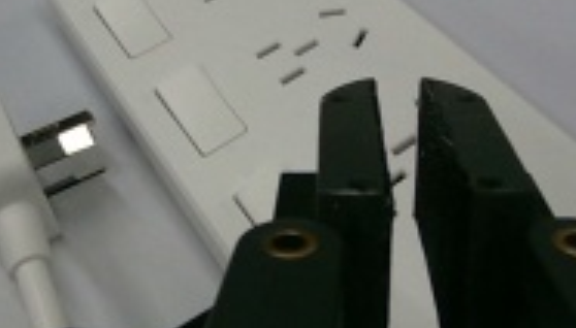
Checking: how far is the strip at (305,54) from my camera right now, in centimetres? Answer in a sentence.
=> Looking through the camera, the strip at (305,54) is about 19.1 cm away.
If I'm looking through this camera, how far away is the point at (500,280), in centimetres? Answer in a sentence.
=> Looking through the camera, the point at (500,280) is about 7.0 cm away.
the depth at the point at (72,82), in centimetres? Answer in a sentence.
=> The point at (72,82) has a depth from the camera of 23.1 cm.
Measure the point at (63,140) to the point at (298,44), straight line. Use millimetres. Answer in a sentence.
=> The distance separating the point at (63,140) and the point at (298,44) is roughly 70 mm.
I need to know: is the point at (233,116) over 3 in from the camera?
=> Yes
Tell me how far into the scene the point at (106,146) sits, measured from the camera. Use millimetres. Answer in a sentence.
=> The point at (106,146) sits 213 mm from the camera.
